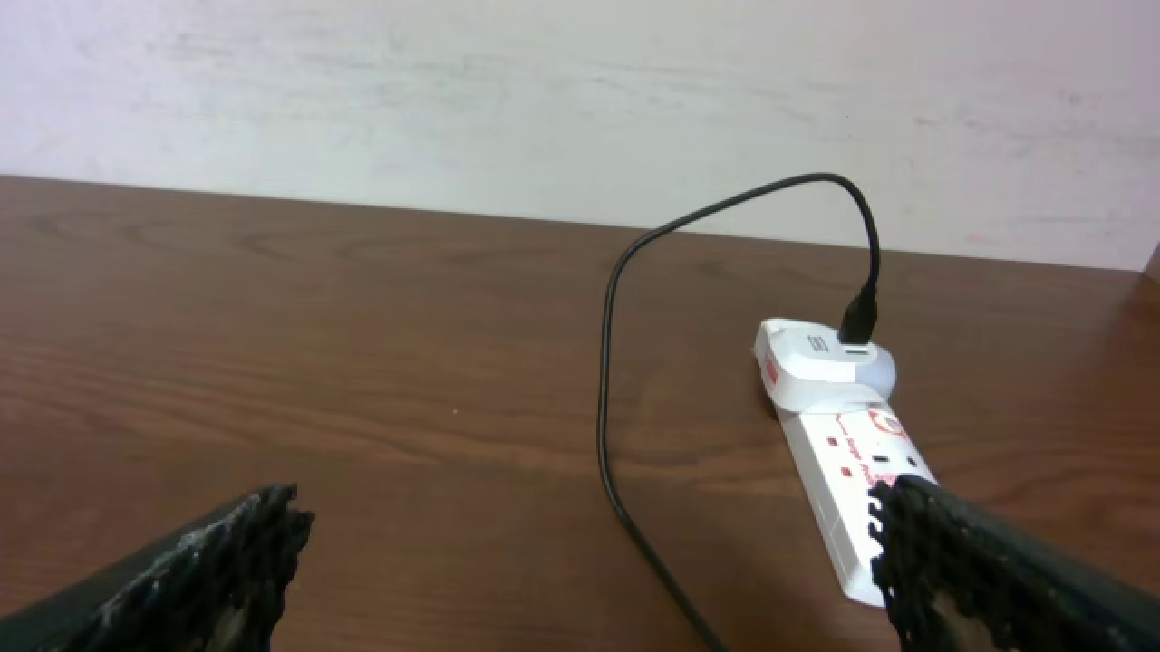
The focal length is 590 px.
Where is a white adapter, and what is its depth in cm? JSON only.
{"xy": [827, 379], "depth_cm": 32.3}
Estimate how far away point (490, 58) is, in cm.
53.9
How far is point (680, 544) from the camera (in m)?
0.283
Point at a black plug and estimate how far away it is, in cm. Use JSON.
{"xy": [860, 317], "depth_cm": 33.8}
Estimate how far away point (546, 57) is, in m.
0.536
